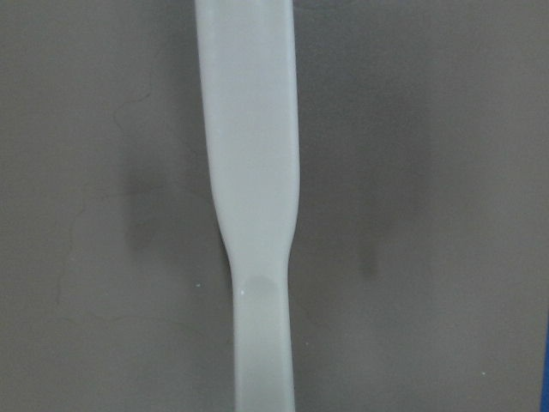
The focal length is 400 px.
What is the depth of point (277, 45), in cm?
16.4
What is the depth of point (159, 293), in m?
0.23
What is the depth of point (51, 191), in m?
0.22
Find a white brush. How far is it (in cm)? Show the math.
Location: (246, 51)
Opposite edges: (215, 207), (297, 203)
Size in the image = sqrt((297 - 215)**2 + (207 - 203)**2) = 82 px
Real size ~ 3.6 cm
Depth = focal length * real size / size in the image = 400 * 3.6 / 82 = 17.6 cm
